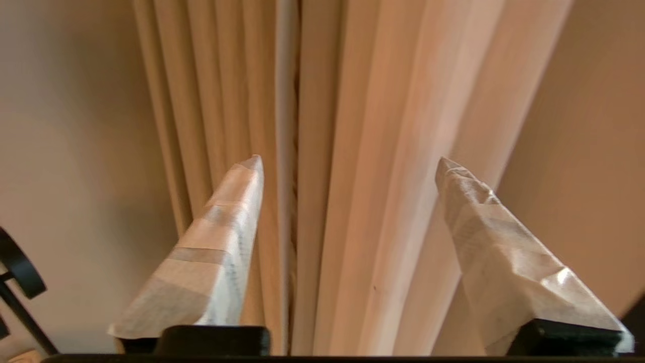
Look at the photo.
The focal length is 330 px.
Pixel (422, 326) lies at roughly 47.2 centimeters from the camera.
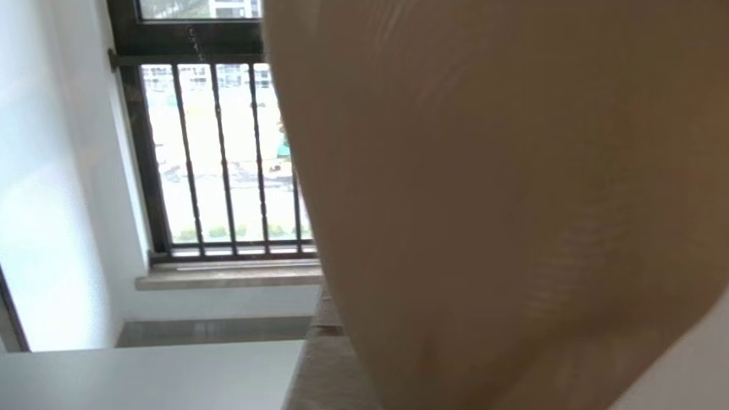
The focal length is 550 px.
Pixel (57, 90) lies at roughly 145.6 centimeters from the camera.
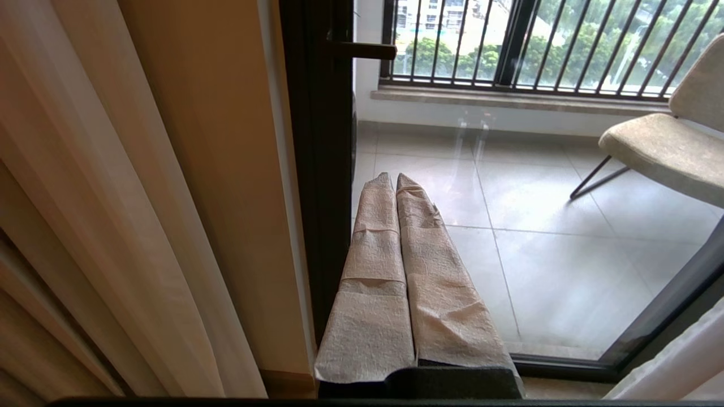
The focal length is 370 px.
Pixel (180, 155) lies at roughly 61.6 centimeters from the camera.
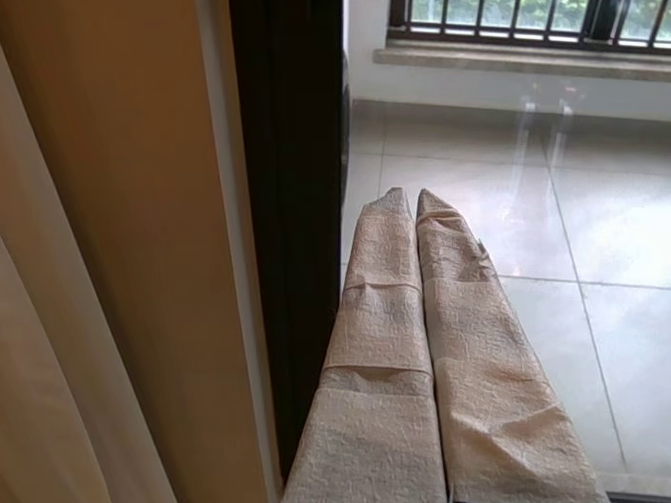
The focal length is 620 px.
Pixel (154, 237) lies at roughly 68.7 centimeters from the camera.
